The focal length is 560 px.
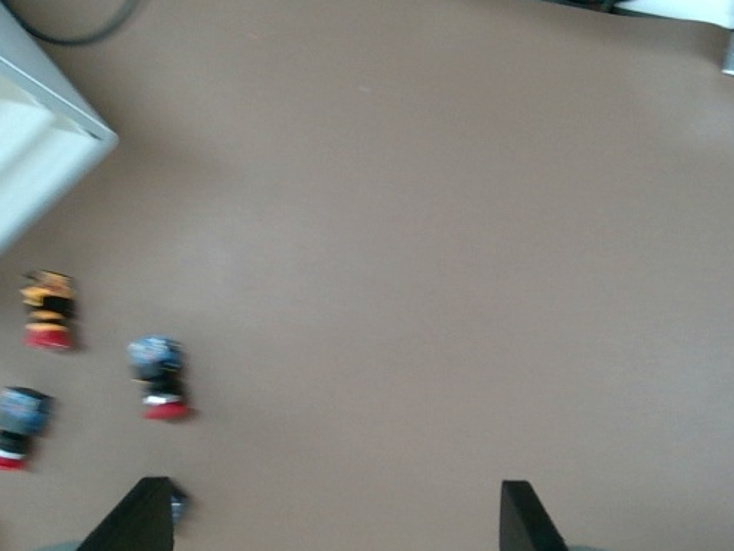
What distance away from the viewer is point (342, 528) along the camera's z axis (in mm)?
508

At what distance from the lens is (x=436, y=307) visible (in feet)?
1.728

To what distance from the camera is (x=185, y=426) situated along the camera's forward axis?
549 millimetres

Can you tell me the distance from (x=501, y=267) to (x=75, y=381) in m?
0.449

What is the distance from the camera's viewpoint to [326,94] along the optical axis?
1.902 feet

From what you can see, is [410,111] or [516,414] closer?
[516,414]

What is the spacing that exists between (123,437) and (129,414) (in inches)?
0.93

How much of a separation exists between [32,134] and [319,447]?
410 millimetres

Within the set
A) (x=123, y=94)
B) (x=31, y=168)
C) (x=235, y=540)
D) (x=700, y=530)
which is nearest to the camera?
(x=700, y=530)

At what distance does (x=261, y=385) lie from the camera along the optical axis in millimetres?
543

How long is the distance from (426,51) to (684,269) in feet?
1.055

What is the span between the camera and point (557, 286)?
1.676ft

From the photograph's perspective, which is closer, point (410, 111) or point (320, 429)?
point (320, 429)

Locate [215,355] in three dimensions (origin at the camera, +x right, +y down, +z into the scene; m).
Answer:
(-0.151, 0.080, 0.556)

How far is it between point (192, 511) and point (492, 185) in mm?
429

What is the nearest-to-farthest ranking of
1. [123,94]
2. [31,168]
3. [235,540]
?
[235,540]
[31,168]
[123,94]

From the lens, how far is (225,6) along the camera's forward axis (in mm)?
617

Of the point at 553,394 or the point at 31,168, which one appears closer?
the point at 553,394

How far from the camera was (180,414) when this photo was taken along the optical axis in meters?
0.551

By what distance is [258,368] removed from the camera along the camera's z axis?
0.546 metres

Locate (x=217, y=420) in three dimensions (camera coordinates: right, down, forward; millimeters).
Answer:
(-148, 143, 545)

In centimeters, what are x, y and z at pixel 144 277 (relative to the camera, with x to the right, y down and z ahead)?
(-23.1, 0.3, 58.3)

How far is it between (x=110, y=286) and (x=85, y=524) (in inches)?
9.55
